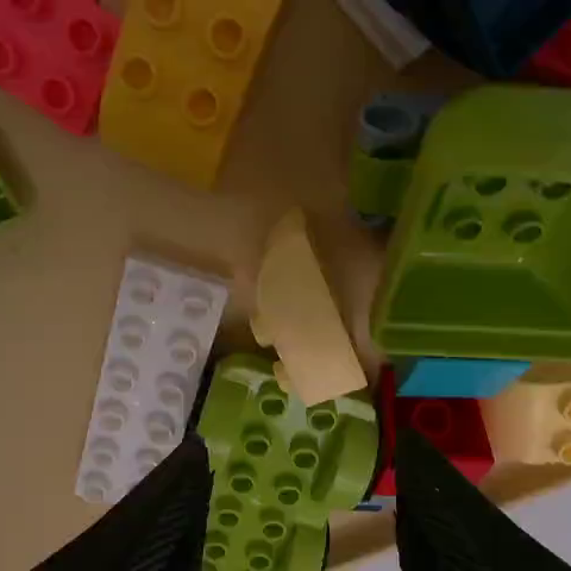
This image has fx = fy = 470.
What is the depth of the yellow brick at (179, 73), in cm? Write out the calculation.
Actual size ~ 3.3 cm
Endpoints: (114, 51), (247, 96)
Size in the image = sqrt((247 - 114)**2 + (96 - 51)**2) = 140 px
Distance = focal length * actual size / size in the image = 470 * 3.3 / 140 = 11.1 cm
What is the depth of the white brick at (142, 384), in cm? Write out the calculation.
Actual size ~ 3.2 cm
Endpoints: (100, 375), (194, 397)
Size in the image = sqrt((194 - 100)**2 + (397 - 375)**2) = 97 px
Distance = focal length * actual size / size in the image = 470 * 3.2 / 97 = 15.5 cm
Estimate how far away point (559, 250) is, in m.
0.123
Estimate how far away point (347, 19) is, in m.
0.124
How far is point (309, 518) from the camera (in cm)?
15.9
